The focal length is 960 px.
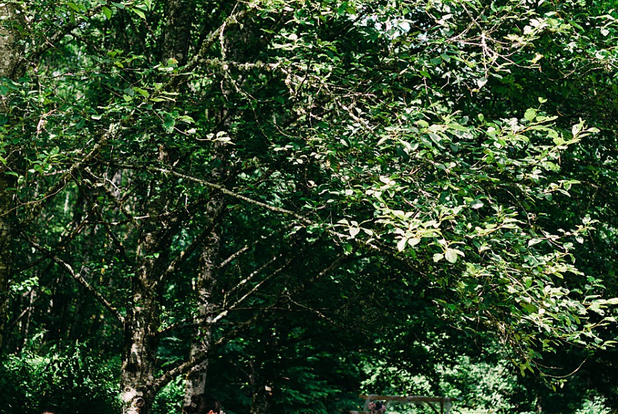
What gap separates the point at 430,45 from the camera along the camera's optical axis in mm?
10253

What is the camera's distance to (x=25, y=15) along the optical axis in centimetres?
954

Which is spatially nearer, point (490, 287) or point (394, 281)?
point (490, 287)

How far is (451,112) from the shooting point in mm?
10634

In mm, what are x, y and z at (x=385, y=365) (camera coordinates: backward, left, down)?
(-26564, -2135, 4419)

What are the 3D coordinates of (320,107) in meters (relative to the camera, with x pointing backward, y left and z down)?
(-10.33, -0.13, -1.07)

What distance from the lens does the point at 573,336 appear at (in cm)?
878

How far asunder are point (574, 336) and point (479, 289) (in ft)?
3.15

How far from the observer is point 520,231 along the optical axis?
9.53 m

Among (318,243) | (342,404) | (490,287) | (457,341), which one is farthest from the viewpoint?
(342,404)

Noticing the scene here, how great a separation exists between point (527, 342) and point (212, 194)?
4.73 m

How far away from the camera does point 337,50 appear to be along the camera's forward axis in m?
11.2

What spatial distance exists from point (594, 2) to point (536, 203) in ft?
9.12

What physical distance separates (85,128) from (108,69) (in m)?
0.70

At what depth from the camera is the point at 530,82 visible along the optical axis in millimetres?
11163

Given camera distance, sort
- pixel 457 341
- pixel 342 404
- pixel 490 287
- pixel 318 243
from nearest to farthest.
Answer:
1. pixel 490 287
2. pixel 318 243
3. pixel 457 341
4. pixel 342 404

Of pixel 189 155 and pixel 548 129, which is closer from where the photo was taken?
pixel 548 129

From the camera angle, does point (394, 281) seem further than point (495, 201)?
Yes

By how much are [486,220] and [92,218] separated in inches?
239

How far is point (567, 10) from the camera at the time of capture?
10676mm

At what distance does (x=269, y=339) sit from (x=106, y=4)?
11.4 metres

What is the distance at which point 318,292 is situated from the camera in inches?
630

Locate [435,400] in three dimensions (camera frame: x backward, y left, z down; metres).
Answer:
(-23.92, -3.20, 4.87)
